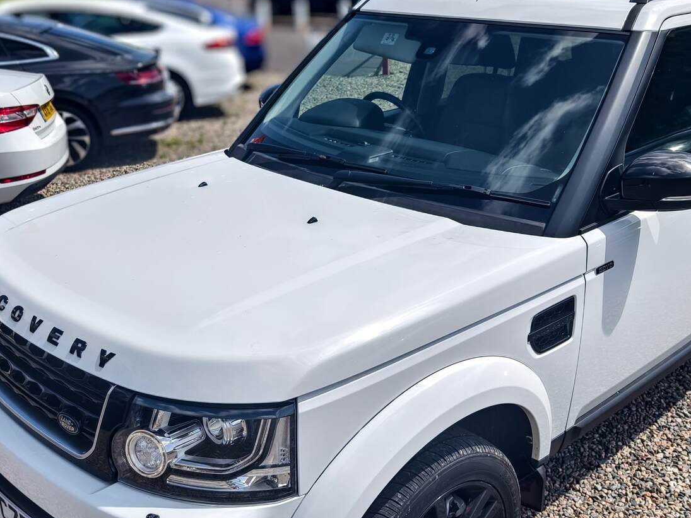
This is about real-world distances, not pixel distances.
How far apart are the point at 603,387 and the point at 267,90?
209 centimetres

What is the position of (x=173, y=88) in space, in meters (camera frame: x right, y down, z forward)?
(-1.50, -1.49, 7.71)

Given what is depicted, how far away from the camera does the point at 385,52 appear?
3682 millimetres

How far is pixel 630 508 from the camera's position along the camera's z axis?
3602 millimetres

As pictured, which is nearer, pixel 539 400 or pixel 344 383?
pixel 344 383

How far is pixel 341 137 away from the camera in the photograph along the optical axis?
348 centimetres

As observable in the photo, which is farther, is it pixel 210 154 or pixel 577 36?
pixel 210 154

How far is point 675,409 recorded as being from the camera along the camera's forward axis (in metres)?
4.38

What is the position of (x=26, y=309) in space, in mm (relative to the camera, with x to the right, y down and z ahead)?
(-935, 151, 2585)

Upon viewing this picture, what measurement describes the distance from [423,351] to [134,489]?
87 centimetres

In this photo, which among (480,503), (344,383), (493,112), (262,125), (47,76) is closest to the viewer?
(344,383)

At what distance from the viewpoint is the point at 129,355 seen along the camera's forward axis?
227cm

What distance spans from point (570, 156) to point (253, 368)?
4.69ft

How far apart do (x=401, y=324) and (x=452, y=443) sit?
498mm

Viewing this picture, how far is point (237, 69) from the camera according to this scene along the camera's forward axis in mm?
10029

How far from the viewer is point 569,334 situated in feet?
9.42

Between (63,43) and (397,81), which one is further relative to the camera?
(63,43)

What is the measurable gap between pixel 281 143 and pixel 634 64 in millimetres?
1445

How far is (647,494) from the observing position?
3.70 meters

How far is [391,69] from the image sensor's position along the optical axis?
357 cm

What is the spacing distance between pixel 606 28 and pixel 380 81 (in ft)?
3.06

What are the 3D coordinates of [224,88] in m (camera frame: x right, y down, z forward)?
(-1.35, -1.93, 9.87)

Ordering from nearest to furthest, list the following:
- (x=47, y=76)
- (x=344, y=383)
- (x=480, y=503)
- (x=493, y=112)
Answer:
(x=344, y=383), (x=480, y=503), (x=493, y=112), (x=47, y=76)
